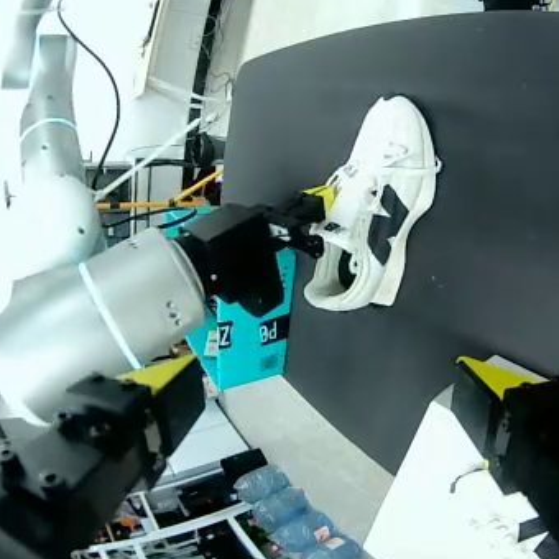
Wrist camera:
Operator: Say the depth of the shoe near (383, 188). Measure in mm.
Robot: It's roughly 402mm from the lens.
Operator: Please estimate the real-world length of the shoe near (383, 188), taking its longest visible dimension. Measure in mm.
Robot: It's about 276mm long.
